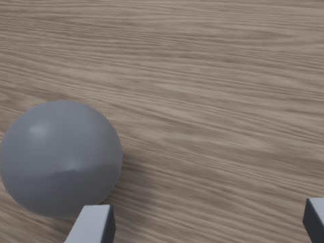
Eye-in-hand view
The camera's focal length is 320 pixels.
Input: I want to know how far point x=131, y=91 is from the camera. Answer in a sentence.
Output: Along the camera's viewing axis, point x=131, y=91 is 24.6 cm out.
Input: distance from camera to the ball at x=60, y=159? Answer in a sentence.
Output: Judging by eye, the ball at x=60, y=159 is 15.6 cm from the camera.
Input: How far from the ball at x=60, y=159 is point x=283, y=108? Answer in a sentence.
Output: The straight-line distance between point x=283, y=108 and the ball at x=60, y=159 is 13.4 cm.
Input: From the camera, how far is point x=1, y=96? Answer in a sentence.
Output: Point x=1, y=96 appears at a camera distance of 28.9 cm.
